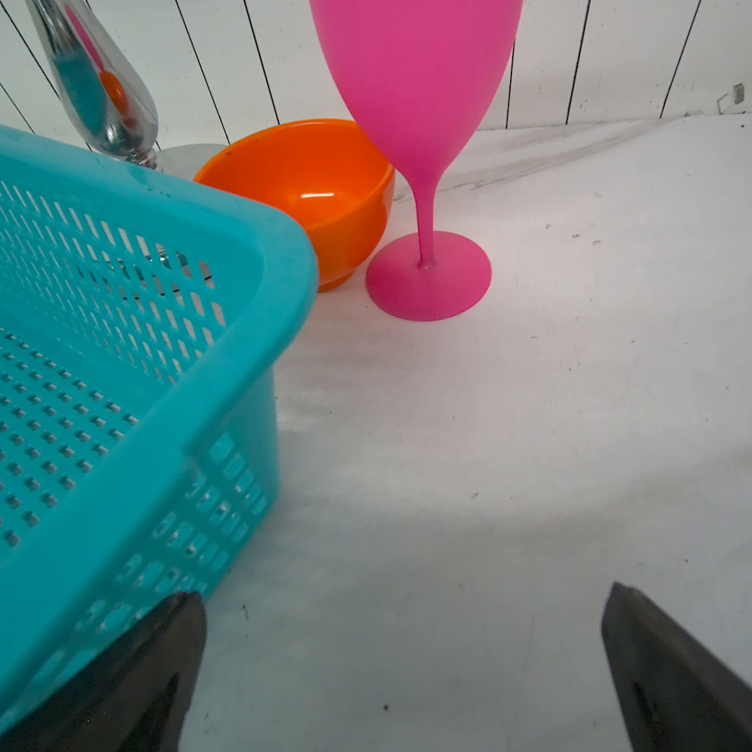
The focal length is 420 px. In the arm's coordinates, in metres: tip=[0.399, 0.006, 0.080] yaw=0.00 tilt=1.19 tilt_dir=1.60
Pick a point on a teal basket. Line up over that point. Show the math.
Teal basket: at (61, 306)
Going straight down, the gripper lands at: (418, 669)
Gap right in the image ~ -0.190 m
Gap up in the image ~ 0.150 m
Image right, in the arm's axes = (cos(yaw), sin(yaw)) = (cos(0.00), sin(0.00)) = (1.000, 0.000)
Image up, in the arm's axes = (-sin(yaw), cos(yaw)) = (0.000, 1.000)
Move = gap right * image right + gap up * image up = -0.190 * (1.000, 0.000) + 0.150 * (0.000, 1.000) = (-0.190, 0.150) m
Goal = tip + move = (0.399, 0.006) + (-0.190, 0.150) = (0.209, 0.156) m
Distance to move = sqrt((-0.190)**2 + 0.150**2) = 0.242 m
Lined up to begin with (within 0.02 m)? 0.242 >= 0.02, so no
